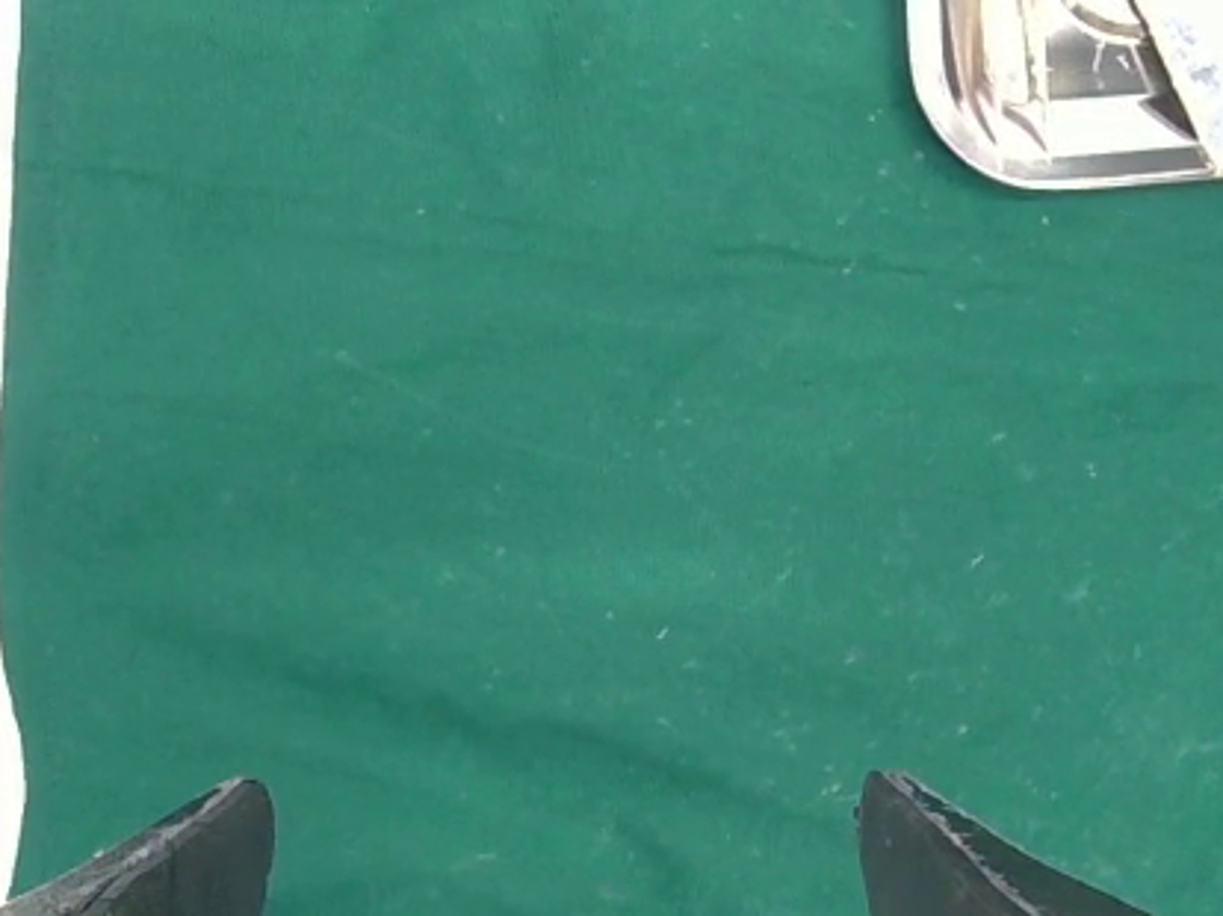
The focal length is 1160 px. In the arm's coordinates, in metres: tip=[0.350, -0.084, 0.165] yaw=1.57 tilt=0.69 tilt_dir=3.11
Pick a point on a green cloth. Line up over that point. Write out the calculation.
Green cloth: at (562, 450)
Going straight down, the gripper lands at: (577, 605)
Error right in the image ≈ -0.003 m
Error up in the image ≈ 0.039 m
Image right, in the arm's axes = (cos(yaw), sin(yaw)) = (cos(1.57), sin(1.57)) = (0.001, 1.000)
Image up, in the arm's axes = (-sin(yaw), cos(yaw)) = (-1.000, 0.001)
Move = error right × image right + error up × image up = -0.003 × (0.001, 1.000) + 0.039 × (-1.000, 0.001) = (-0.039, -0.003) m
Target = tip + move = (0.350, -0.084) + (-0.039, -0.003) = (0.311, -0.087) m
Length of the move = √((-0.039)² + (-0.003)²) = 0.039 m
Lined up already (within 0.02 m)? 0.039 ≥ 0.02, so no
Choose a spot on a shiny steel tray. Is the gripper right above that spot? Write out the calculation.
Shiny steel tray: at (1041, 81)
Going straight down, the gripper lands at: (577, 605)
Error right in the image ≈ 0.113 m
Error up in the image ≈ 0.129 m
Image right, in the arm's axes = (cos(yaw), sin(yaw)) = (cos(1.57), sin(1.57)) = (0.001, 1.000)
Image up, in the arm's axes = (-sin(yaw), cos(yaw)) = (-1.000, 0.001)
Move = error right × image right + error up × image up = 0.113 × (0.001, 1.000) + 0.129 × (-1.000, 0.001) = (-0.129, 0.113) m
Target = tip + move = (0.350, -0.084) + (-0.129, 0.113) = (0.221, 0.029) m
Length of the move = √((-0.129)² + 0.113²) = 0.171 m
Lined up (within 0.02 m)? 0.171 ≥ 0.02, so no
